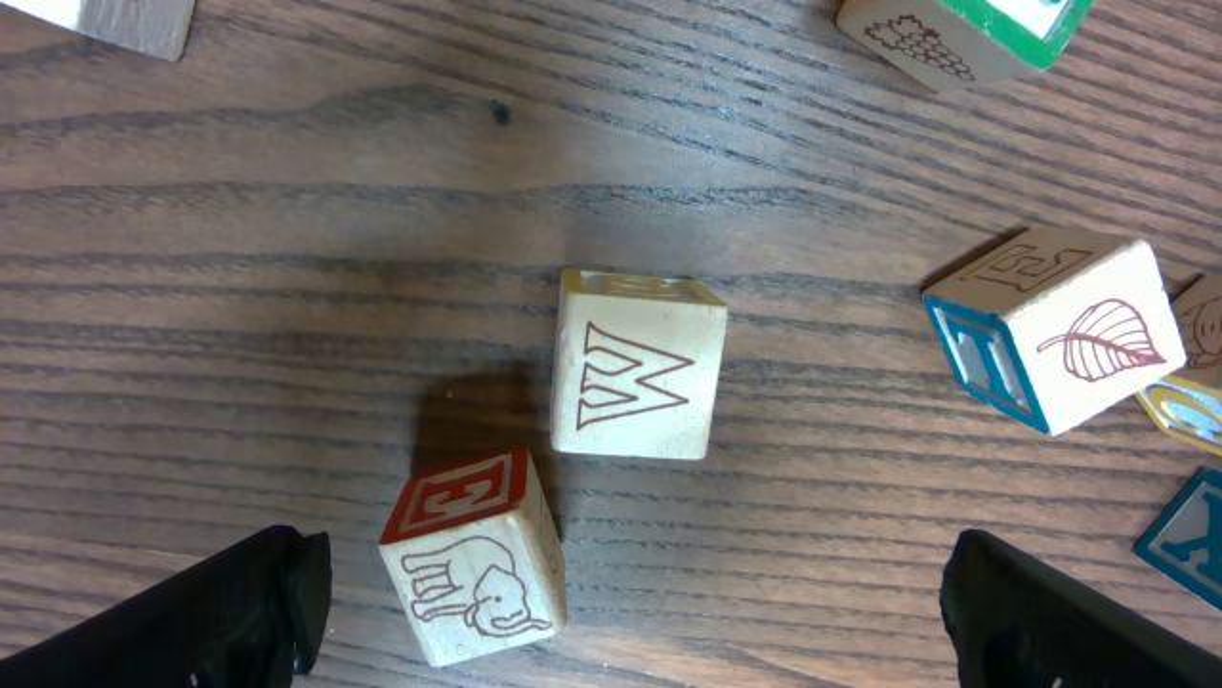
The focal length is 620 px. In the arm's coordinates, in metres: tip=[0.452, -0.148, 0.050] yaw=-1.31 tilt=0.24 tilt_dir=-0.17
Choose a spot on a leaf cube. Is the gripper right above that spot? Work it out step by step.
Leaf cube: pixel (1051, 329)
Spot straight below the gripper: (586, 433)
Offset right in the image ≈ 0.087 m
Offset up in the image ≈ 0.032 m
Image right, in the arm's axes = (cos(yaw), sin(yaw)) = (cos(-1.31), sin(-1.31)) = (0.258, -0.966)
Image up, in the arm's axes = (-sin(yaw), cos(yaw)) = (0.966, 0.258)
Move = offset right · image right + offset up · image up = 0.087 · (0.258, -0.966) + 0.032 · (0.966, 0.258) = (0.053, -0.076) m
Goal = tip + move = (0.452, -0.148) + (0.053, -0.076) = (0.505, -0.224) m
Length of the move = √(0.053² + (-0.076)²) = 0.093 m
Lined up (within 0.02 m)? 0.093 ≥ 0.02, so no
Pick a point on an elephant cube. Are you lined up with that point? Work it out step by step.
Elephant cube: pixel (474, 562)
Spot straight below the gripper: (586, 433)
Offset right in the image ≈ -0.024 m
Offset up in the image ≈ -0.014 m
Image right, in the arm's axes = (cos(yaw), sin(yaw)) = (cos(-1.31), sin(-1.31)) = (0.258, -0.966)
Image up, in the arm's axes = (-sin(yaw), cos(yaw)) = (0.966, 0.258)
Move = offset right · image right + offset up · image up = -0.024 · (0.258, -0.966) + (-0.014) · (0.966, 0.258) = (-0.020, 0.020) m
Goal = tip + move = (0.452, -0.148) + (-0.020, 0.020) = (0.432, -0.128) m
Length of the move = √((-0.020)² + 0.020²) = 0.028 m
Lined up (within 0.02 m)? 0.028 ≥ 0.02, so no
